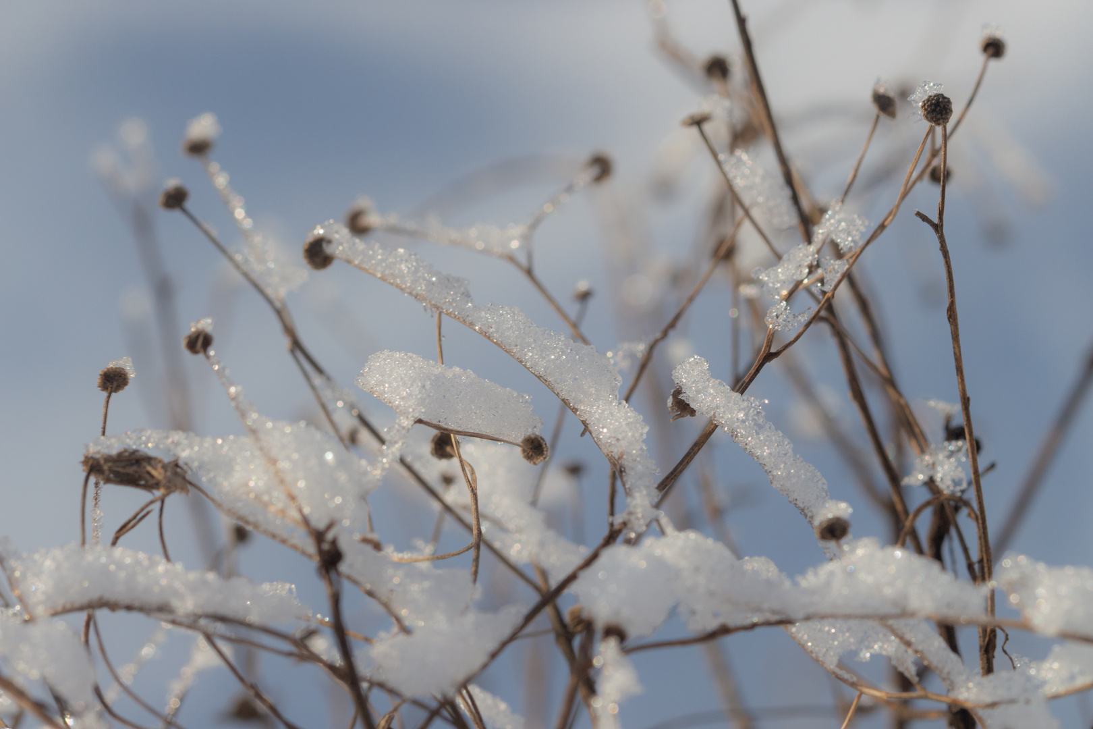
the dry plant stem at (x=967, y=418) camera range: 17.7cm
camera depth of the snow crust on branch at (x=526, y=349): 18.5cm
